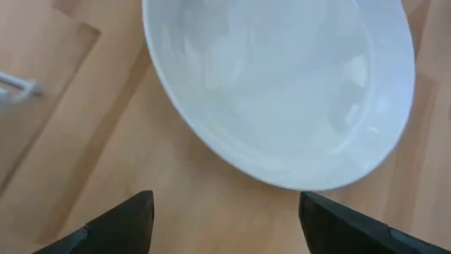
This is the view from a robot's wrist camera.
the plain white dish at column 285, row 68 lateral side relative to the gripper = right
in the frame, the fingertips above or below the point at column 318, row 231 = above
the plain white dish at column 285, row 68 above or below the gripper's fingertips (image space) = above
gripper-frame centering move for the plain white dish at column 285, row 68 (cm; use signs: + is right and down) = 6, -4
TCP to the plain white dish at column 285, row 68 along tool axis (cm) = 14
